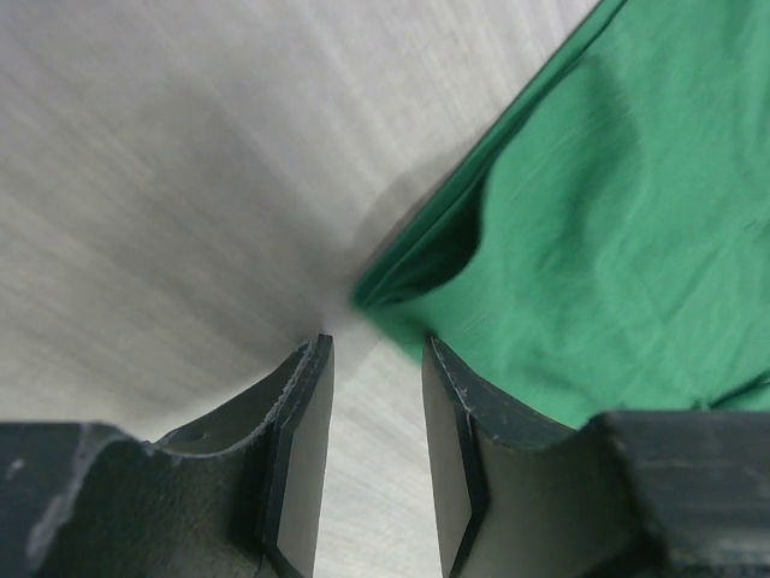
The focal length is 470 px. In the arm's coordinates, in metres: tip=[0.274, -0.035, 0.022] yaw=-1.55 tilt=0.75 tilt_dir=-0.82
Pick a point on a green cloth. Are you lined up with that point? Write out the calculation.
Green cloth: at (586, 259)
Going straight down, the gripper lands at: (354, 334)
Error right in the picture ≈ 0.102 m
Error up in the picture ≈ 0.011 m
Picture right, in the arm's axes = (cos(yaw), sin(yaw)) = (cos(-1.55), sin(-1.55)) = (0.021, -1.000)
Picture up, in the arm's axes = (-sin(yaw), cos(yaw)) = (1.000, 0.021)
Move = error right × picture right + error up × picture up = 0.102 × (0.021, -1.000) + 0.011 × (1.000, 0.021) = (0.013, -0.102) m
Target = tip + move = (0.274, -0.035) + (0.013, -0.102) = (0.287, -0.137) m
Distance to move = √(0.013² + (-0.102)²) = 0.103 m
Lined up (within 0.02 m)? 0.103 ≥ 0.02, so no
